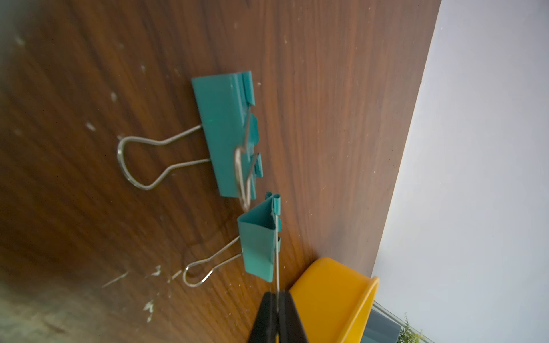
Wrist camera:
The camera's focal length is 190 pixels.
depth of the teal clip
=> 108mm
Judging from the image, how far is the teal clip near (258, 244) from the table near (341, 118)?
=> 138mm
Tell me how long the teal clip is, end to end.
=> 47mm
